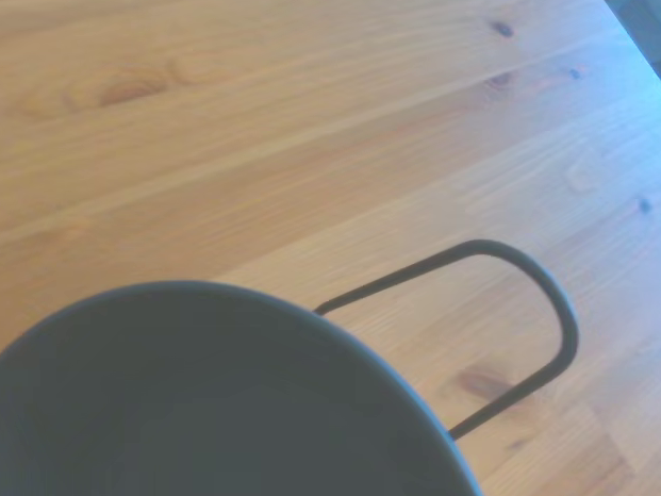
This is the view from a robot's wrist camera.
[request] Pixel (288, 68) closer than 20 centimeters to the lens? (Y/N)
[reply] N
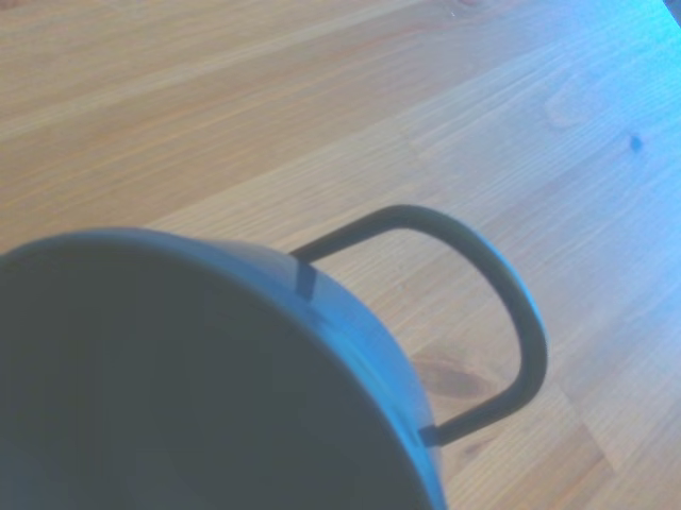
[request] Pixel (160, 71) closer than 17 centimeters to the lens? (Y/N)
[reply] N
